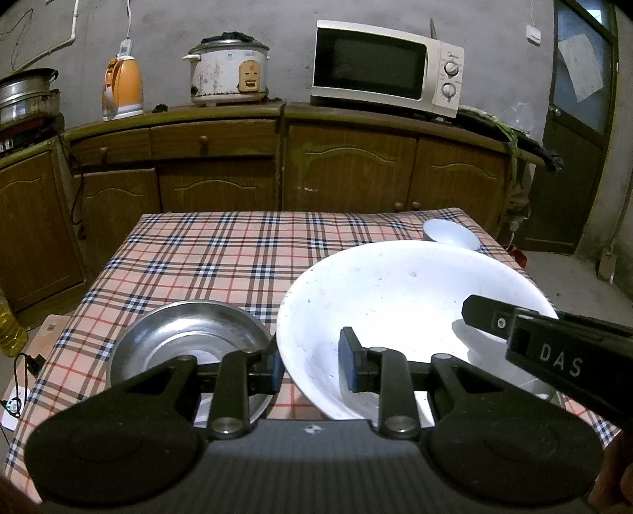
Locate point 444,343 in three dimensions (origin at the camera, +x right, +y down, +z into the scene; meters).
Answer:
(0.088, 0.051, 0.184)

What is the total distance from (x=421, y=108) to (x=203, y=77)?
2.300 feet

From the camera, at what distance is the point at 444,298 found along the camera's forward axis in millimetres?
194

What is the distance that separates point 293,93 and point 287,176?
558 millimetres

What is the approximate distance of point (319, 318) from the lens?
16.7cm

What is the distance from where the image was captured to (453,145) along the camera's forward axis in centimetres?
76.7

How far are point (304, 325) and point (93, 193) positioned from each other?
40.93 inches

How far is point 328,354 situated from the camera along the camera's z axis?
0.160 metres

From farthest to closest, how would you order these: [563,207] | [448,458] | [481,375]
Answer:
[563,207] → [481,375] → [448,458]

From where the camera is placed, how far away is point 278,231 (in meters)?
0.638

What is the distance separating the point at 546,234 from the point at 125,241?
2.313m

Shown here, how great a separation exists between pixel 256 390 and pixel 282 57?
1.307 m

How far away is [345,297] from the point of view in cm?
18.7

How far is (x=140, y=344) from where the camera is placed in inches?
13.22

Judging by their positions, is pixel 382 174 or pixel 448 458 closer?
pixel 448 458

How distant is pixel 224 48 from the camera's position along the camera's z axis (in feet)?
2.317

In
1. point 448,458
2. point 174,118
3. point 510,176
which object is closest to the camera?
point 448,458

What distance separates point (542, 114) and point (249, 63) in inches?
59.34

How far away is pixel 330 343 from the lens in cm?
16.7

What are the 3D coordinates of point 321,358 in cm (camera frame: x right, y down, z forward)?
(0.3, 4.7, 15.1)

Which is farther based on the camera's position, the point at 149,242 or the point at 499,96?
the point at 499,96

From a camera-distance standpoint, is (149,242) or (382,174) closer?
(149,242)

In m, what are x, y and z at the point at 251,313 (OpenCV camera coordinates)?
(-0.095, 0.066, 0.431)
